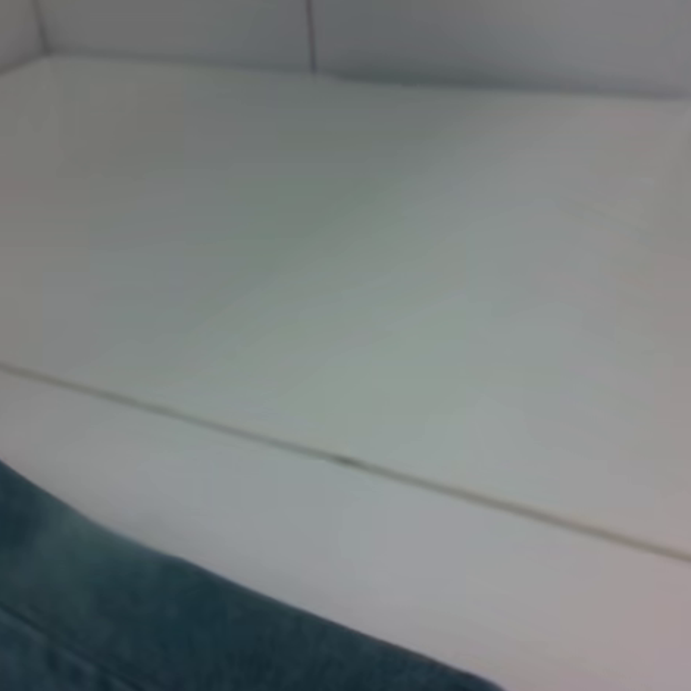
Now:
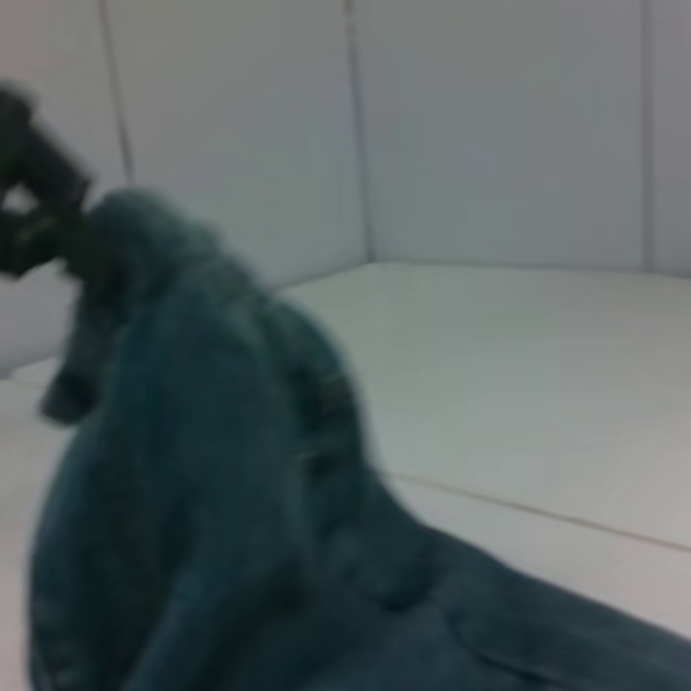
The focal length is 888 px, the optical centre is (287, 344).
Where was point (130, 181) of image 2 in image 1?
out of view
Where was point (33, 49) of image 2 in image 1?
out of view
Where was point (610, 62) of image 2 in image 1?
out of view
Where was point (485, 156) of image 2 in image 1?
out of view
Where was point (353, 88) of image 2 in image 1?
out of view
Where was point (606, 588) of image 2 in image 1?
[159, 486]
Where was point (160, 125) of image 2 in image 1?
out of view
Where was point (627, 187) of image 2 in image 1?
out of view
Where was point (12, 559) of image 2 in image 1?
out of view
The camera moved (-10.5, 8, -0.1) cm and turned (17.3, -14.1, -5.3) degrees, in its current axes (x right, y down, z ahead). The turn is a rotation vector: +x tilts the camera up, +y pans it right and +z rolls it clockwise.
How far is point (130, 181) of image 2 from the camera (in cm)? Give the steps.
Match in image 1: out of view, so can't triangulate
Depth by eye ≈ 89.1 cm
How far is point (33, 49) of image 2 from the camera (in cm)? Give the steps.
Match in image 1: out of view, so can't triangulate
Depth by eye ≈ 80.2 cm
